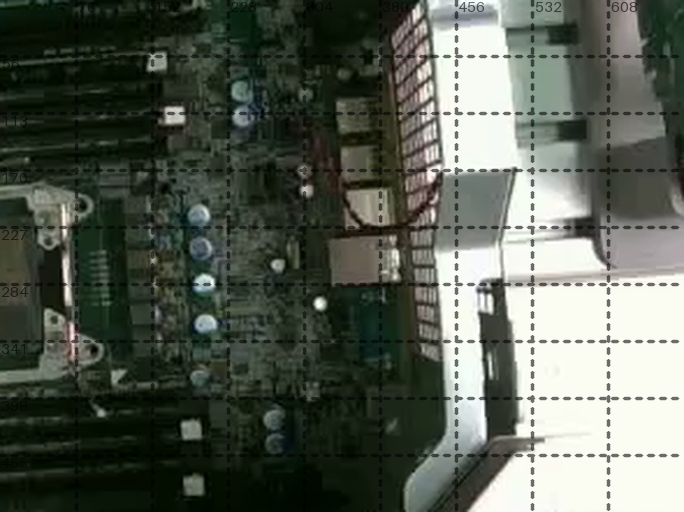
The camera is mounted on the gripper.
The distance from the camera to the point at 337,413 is 35 centimetres.
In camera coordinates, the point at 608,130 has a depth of 39 centimetres.
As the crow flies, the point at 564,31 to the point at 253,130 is 14 centimetres.
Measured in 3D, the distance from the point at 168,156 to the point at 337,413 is 12 centimetres.
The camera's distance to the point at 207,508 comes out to 33 centimetres.
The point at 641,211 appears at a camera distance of 38 centimetres.
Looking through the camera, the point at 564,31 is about 39 centimetres away.
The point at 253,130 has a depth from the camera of 35 centimetres.
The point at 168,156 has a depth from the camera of 34 centimetres.
